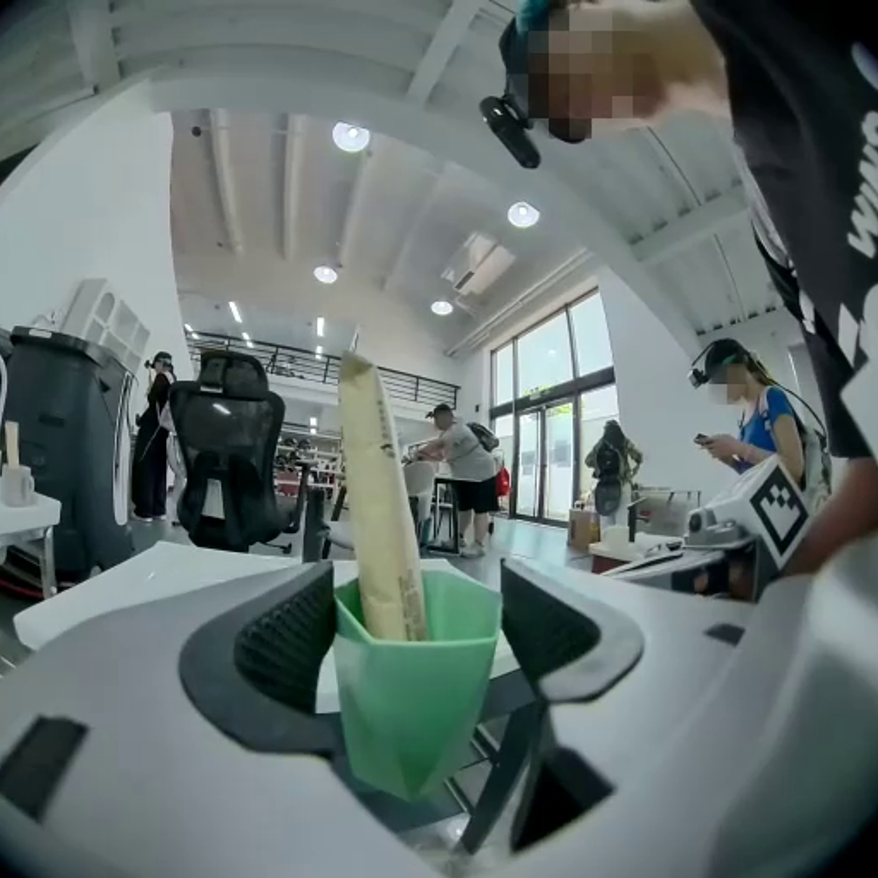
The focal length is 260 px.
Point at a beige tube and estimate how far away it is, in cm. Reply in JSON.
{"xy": [379, 515], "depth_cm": 10.9}
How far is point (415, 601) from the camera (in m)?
0.104
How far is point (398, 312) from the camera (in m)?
6.306
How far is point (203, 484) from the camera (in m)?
0.842
